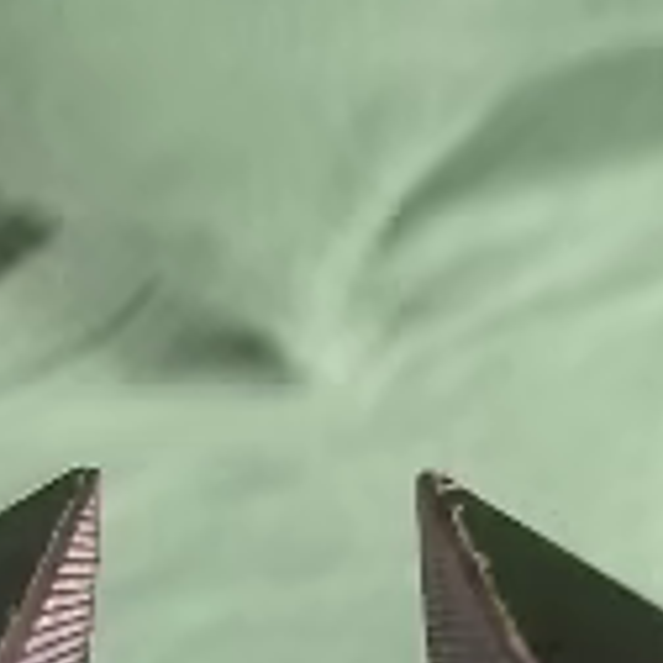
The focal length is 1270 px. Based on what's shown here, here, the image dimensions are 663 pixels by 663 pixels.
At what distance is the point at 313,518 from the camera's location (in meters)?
0.260

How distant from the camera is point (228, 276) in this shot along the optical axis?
0.215 m

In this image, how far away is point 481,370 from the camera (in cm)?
25.3

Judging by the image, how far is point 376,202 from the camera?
0.715 feet

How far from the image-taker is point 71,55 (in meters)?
0.179

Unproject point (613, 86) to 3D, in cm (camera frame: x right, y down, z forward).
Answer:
(4.9, -4.3, 22.2)

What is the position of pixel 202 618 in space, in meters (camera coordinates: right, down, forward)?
(-0.027, 0.060, 0.266)

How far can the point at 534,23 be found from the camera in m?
0.207

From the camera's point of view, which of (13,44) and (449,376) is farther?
(449,376)

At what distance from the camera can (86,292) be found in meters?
0.205

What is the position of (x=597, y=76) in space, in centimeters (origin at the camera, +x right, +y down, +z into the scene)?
(4.6, -4.4, 21.9)

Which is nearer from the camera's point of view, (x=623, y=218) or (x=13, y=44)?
(x=13, y=44)

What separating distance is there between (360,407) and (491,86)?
2.72 inches

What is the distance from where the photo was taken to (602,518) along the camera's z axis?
298 millimetres

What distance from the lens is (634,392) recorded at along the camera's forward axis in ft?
0.904

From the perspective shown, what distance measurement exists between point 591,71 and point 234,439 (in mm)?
93

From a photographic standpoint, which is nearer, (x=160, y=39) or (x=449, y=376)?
(x=160, y=39)

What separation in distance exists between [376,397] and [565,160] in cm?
5.8

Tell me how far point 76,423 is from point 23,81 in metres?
0.067

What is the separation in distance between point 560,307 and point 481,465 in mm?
41

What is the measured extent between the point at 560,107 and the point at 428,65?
29mm
